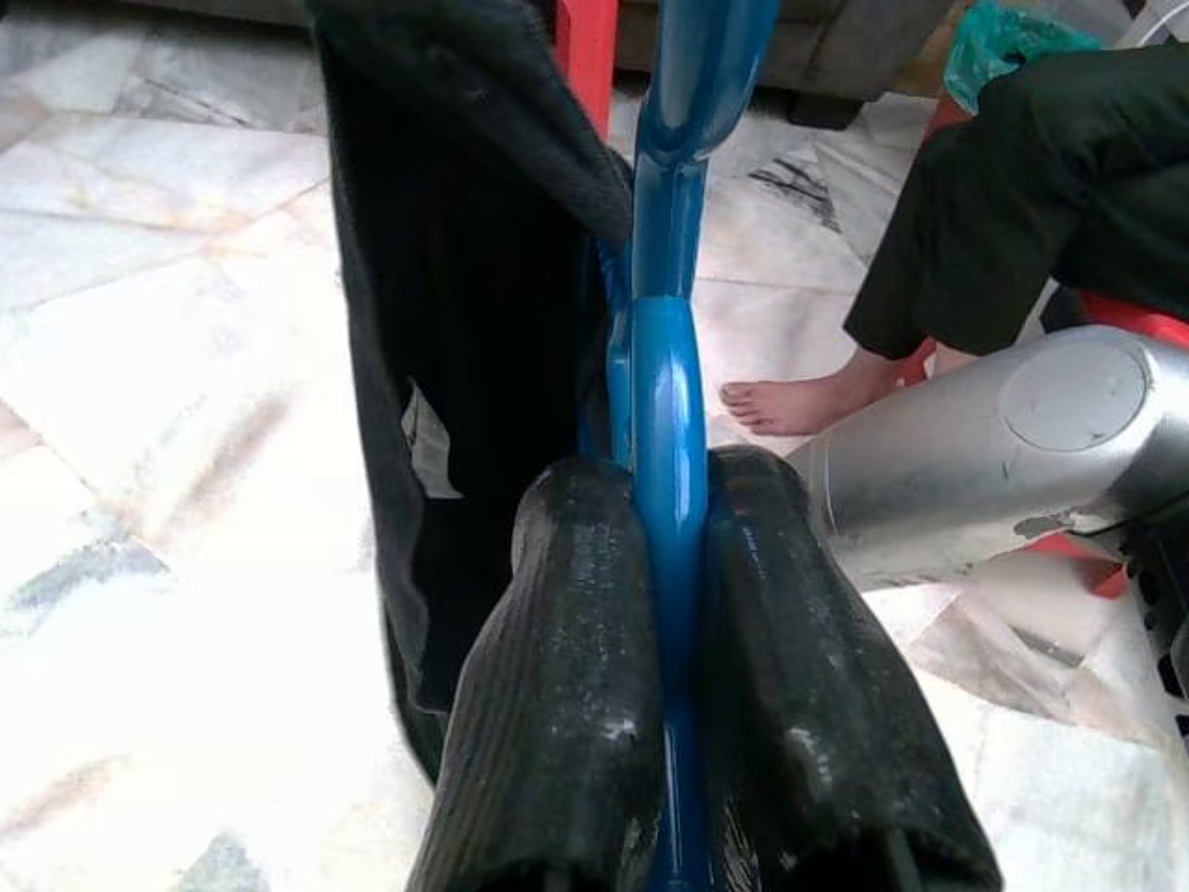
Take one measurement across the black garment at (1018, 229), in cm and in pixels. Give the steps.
Real span: about 23.9 cm
Edges: (1012, 74), (1023, 321)
Span in the image = sqrt((1023 - 1012)^2 + (321 - 74)^2) = 247 px
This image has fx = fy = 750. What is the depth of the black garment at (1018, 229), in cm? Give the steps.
Distance = focal length * real span / span in the image = 750 * 23.9 / 247 = 72.6 cm
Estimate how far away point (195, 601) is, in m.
0.830
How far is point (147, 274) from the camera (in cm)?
105.3
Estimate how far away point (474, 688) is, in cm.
6.3
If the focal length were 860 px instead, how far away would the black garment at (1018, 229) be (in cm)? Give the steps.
Distance = focal length * real span / span in the image = 860 * 23.9 / 247 = 83.2 cm
